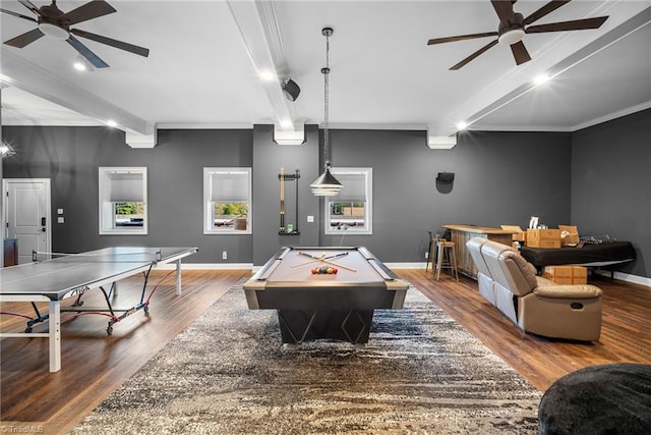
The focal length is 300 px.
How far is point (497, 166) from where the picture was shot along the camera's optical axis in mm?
6777

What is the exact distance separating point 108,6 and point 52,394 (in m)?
2.81

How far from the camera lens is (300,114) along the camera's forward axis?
19.1 feet

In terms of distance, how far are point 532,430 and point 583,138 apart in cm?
701

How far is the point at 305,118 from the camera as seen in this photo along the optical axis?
240 inches

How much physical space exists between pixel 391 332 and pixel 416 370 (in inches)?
28.7

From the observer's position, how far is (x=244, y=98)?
16.5ft

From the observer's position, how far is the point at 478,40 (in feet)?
10.8

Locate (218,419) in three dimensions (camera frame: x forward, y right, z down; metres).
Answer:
(1.89, -0.67, 1.25)

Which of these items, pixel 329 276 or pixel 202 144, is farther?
pixel 202 144

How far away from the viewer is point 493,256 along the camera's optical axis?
10.7ft

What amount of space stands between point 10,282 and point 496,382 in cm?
395

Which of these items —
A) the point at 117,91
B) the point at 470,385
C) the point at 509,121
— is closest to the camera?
the point at 470,385

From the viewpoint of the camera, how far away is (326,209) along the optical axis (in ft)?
21.8

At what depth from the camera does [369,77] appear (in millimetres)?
4242

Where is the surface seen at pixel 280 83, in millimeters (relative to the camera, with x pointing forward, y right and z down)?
(3998, -596, -1767)

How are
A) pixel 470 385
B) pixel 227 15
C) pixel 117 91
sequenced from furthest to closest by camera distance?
pixel 117 91 → pixel 227 15 → pixel 470 385

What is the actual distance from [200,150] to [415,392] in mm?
6219

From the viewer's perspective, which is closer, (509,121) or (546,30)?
(546,30)

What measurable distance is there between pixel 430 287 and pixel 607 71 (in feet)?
12.5

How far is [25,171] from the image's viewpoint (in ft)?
21.4

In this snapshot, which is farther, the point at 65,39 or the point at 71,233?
the point at 71,233

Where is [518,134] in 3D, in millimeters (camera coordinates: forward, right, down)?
(6754, 4286, -1832)
